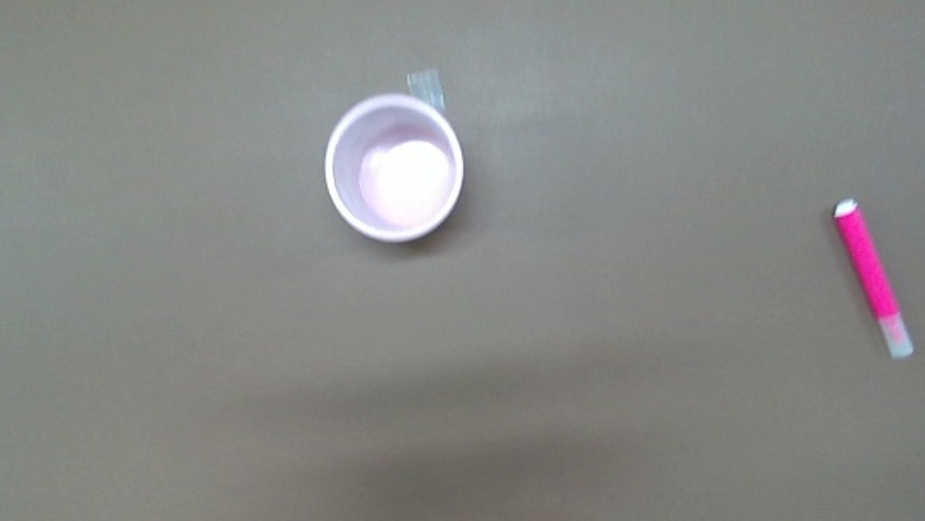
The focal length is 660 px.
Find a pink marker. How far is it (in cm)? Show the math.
Pixel: (847, 216)
Opposite edges: (841, 201), (905, 356)
Apparent size = √((905 - 841)² + (356 - 201)²) = 168 px
Real size ≈ 13.6 cm
Depth = focal length × real size / apparent size = 660 × 13.6 / 168 = 53.4 cm
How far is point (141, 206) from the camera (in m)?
0.54
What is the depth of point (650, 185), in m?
0.51
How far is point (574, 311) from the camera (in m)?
0.53
